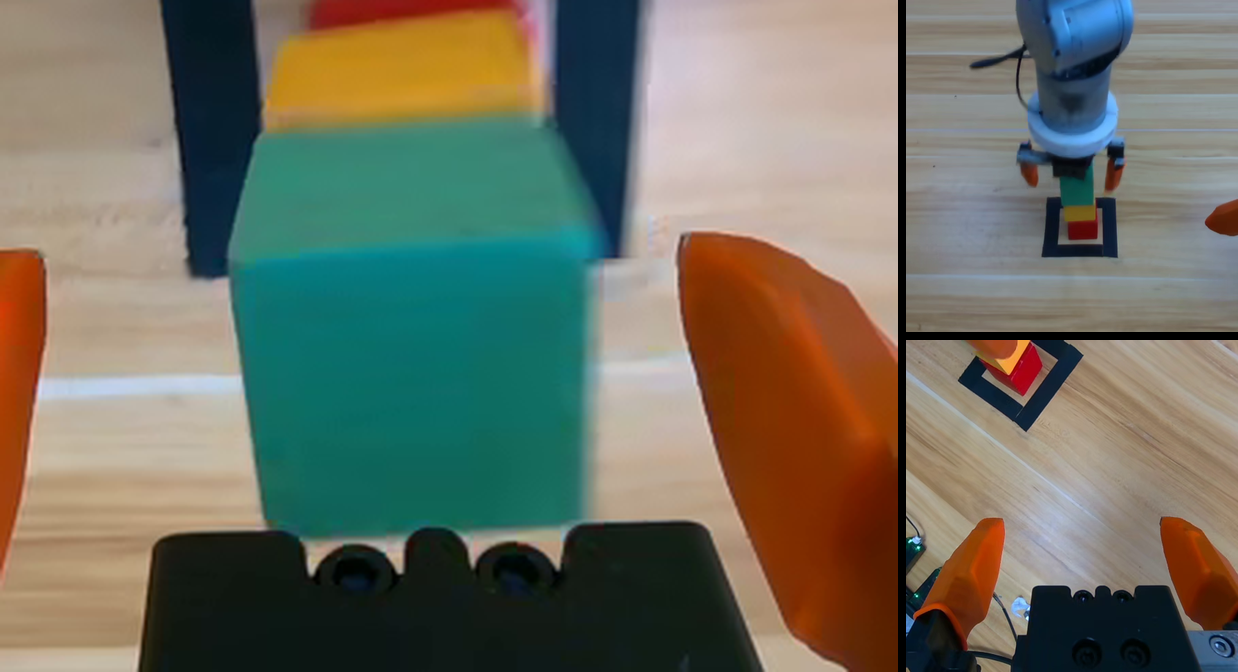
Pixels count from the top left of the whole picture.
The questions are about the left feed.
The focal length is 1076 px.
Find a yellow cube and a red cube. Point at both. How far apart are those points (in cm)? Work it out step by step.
Yellow cube: at (401, 69), depth ≈ 17.7 cm
Red cube: at (415, 1), depth ≈ 22.5 cm
Gap in the image plane ≈ 2.3 cm
Depth gap = 22.5 − 17.7 = 4.8 cm
Distance = √(gap in the image plane² + depth gap²) = √(2.3² + 4.8²) = 5.3 cm
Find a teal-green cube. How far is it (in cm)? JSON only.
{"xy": [415, 311], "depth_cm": 12.6}
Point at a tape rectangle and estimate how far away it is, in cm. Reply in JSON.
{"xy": [197, 83], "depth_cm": 23.5}
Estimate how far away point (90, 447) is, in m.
0.278
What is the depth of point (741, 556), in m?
0.283
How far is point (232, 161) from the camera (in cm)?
24.3
